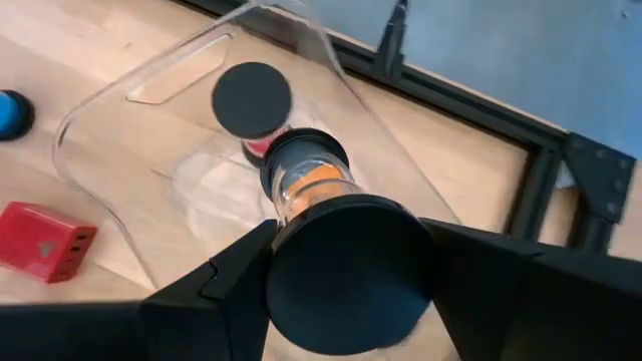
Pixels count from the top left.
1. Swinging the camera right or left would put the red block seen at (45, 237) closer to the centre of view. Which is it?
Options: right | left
left
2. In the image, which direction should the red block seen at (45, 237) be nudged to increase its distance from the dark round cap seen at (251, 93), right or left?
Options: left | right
left
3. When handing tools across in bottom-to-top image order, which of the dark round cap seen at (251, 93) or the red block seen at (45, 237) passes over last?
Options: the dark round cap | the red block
the dark round cap
